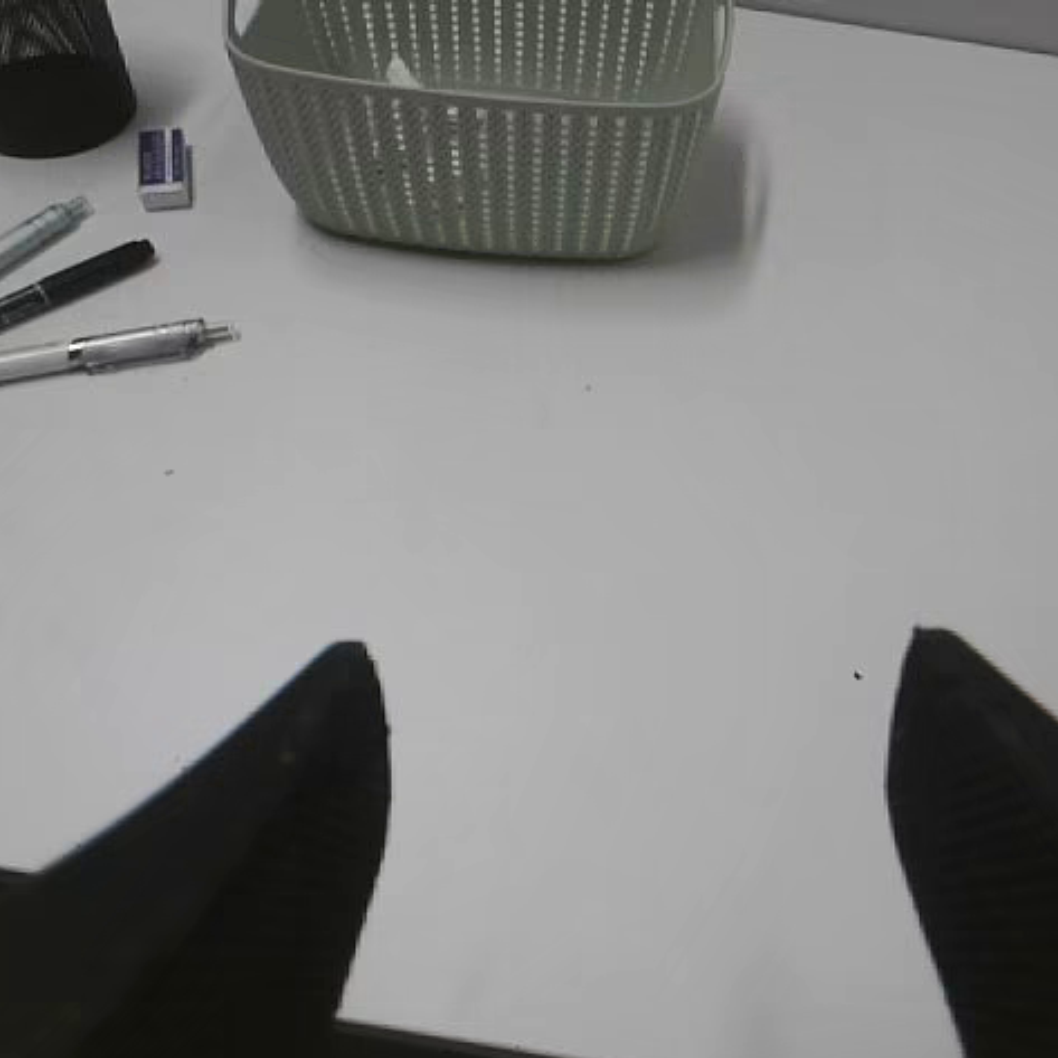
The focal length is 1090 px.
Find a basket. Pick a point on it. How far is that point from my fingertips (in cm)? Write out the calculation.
Where the fingertips would meet: pixel (646, 727), depth ≈ 12.1 cm
Basket: pixel (486, 124), depth ≈ 43.2 cm
Forward = object depth - fingertip depth = 43.2 - 12.1 = 31.1 cm
Right of the fingertips ≈ -6.6 cm
Down from the fingertips ≈ -17.2 cm
Total distance = √(forward² + right² + down²) = √(31.1² + (-6.6)² + (-17.2)²) = 36.1 cm
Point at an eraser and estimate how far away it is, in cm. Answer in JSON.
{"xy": [164, 164], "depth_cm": 50.0}
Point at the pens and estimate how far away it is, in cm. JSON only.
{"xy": [77, 354], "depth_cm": 43.4}
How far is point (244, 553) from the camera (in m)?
0.390
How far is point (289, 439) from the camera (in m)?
0.423
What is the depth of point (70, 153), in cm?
51.6
